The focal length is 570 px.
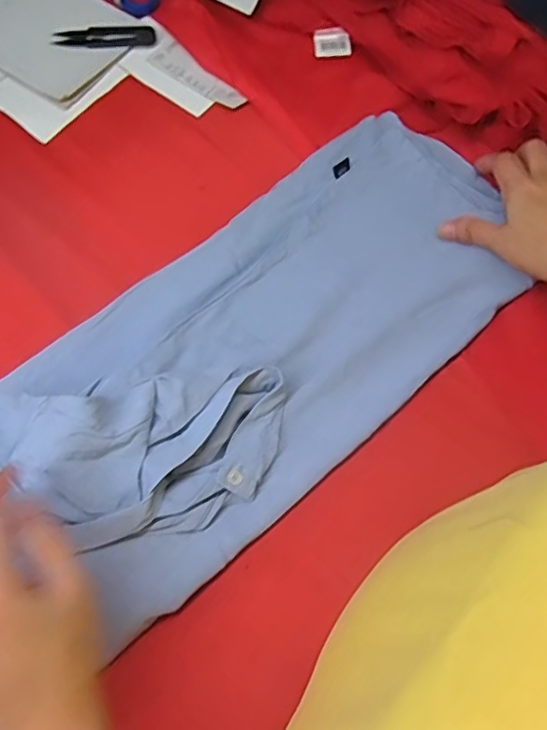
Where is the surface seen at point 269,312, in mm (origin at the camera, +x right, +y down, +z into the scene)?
(-4, -40, 436)

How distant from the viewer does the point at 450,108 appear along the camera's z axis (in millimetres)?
500

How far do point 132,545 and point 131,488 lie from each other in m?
0.039

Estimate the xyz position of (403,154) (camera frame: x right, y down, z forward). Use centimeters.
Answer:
(10.8, -17.8, 48.2)

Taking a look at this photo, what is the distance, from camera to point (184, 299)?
436 millimetres

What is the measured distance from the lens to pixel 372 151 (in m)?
0.480

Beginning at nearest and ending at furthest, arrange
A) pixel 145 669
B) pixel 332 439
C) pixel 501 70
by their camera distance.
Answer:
pixel 145 669 → pixel 332 439 → pixel 501 70

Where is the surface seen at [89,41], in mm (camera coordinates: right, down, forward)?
(-178, -312, 531)

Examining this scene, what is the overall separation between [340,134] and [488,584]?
38.9 centimetres

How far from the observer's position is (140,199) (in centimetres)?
48.0

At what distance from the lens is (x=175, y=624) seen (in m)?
0.372

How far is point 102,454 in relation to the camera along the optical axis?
1.157 ft

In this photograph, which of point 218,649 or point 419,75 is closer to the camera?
point 218,649

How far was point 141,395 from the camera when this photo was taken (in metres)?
0.368

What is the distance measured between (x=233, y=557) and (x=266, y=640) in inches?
2.60

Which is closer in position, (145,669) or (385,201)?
(145,669)

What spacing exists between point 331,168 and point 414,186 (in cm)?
7.1

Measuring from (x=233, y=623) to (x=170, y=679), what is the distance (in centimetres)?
5.5

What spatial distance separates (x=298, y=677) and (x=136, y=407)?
0.217 metres

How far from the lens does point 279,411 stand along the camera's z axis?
415 millimetres

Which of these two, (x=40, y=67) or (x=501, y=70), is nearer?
(x=501, y=70)

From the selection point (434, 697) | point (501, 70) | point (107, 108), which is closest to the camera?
point (434, 697)

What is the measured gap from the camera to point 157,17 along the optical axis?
54.1 cm
